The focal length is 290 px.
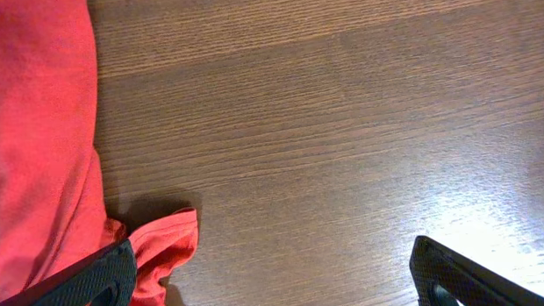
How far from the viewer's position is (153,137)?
0.235m

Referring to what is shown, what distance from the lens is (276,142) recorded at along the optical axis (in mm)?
240

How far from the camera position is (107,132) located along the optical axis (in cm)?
23.2

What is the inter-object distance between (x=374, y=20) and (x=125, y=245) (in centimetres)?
23.5

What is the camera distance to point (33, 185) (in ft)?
0.711

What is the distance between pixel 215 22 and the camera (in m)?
0.225

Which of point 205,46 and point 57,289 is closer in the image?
point 57,289

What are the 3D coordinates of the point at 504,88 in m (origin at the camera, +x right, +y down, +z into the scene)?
(0.202, -0.056, 0.242)

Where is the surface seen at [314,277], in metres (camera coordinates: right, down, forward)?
(0.039, 0.113, 0.258)

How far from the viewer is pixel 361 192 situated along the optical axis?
0.817 ft

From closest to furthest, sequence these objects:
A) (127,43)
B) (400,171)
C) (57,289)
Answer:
(57,289)
(127,43)
(400,171)

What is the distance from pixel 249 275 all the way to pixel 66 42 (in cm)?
23.6

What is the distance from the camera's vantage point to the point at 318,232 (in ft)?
0.828

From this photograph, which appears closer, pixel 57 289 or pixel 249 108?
pixel 57 289

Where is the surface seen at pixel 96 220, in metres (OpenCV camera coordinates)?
(-0.136, 0.052, 0.221)

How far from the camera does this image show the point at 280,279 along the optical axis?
257mm

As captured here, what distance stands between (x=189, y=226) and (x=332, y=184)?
125mm

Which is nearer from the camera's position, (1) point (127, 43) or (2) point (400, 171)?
(1) point (127, 43)

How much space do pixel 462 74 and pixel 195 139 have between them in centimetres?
23.4

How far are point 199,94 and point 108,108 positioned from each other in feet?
0.243

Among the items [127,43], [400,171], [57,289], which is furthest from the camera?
[400,171]

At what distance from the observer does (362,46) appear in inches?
9.14

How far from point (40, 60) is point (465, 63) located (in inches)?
13.17
